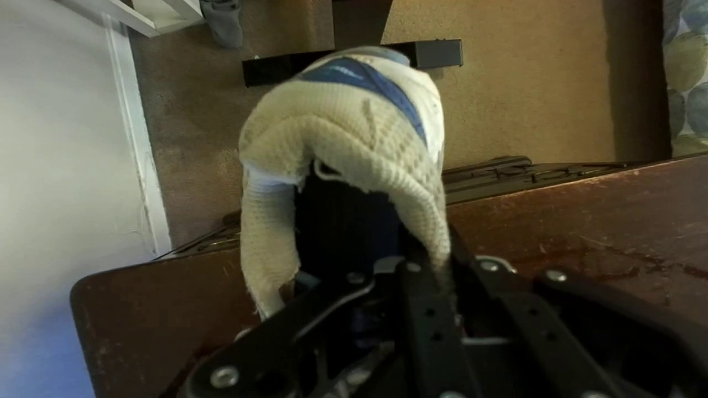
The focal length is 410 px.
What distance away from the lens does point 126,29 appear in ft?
3.995

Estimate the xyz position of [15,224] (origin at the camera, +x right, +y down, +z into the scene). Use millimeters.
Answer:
(-627, 42, 747)

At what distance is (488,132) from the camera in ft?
4.276

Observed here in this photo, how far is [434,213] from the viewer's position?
133 mm

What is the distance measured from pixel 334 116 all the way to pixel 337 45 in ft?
2.680

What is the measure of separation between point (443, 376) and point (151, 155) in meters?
1.367

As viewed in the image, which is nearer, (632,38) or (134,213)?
(134,213)

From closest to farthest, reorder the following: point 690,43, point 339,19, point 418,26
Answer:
point 339,19 < point 690,43 < point 418,26

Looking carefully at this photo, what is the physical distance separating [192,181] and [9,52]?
55.3 cm

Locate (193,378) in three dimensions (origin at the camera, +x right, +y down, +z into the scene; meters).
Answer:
(-0.032, 0.035, 0.081)

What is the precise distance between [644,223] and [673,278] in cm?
8.5

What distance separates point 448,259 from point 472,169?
110.7cm

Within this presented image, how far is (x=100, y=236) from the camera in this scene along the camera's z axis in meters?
0.976

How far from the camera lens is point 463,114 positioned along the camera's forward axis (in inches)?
51.02

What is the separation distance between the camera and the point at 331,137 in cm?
11.7

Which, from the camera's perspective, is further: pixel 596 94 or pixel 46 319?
pixel 596 94

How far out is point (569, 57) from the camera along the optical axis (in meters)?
1.299

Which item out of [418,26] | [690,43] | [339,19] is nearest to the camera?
[339,19]

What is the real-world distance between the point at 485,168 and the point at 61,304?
3.522 feet

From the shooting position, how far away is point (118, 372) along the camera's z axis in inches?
20.11

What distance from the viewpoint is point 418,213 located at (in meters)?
0.132

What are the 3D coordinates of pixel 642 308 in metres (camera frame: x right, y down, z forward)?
(0.075, 0.028, 0.106)

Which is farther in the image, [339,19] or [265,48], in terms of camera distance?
[265,48]
